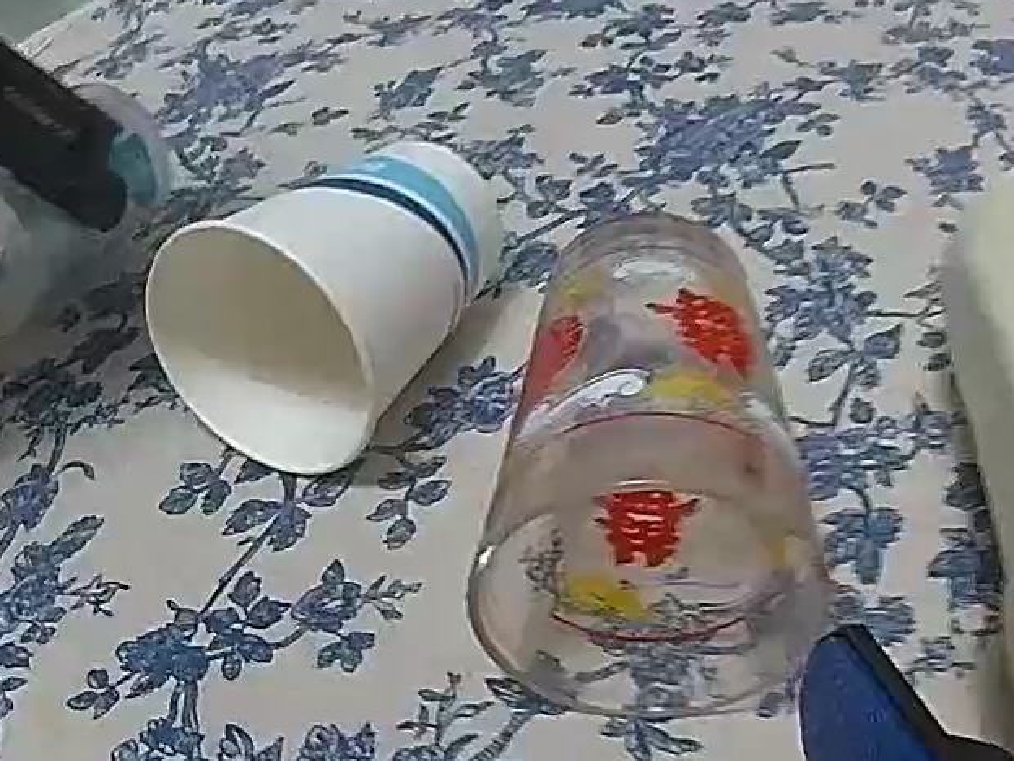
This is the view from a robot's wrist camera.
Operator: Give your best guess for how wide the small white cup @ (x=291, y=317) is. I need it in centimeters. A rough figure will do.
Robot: 6 centimetres
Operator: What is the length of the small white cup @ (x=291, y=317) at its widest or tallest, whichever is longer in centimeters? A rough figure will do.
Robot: 10 centimetres
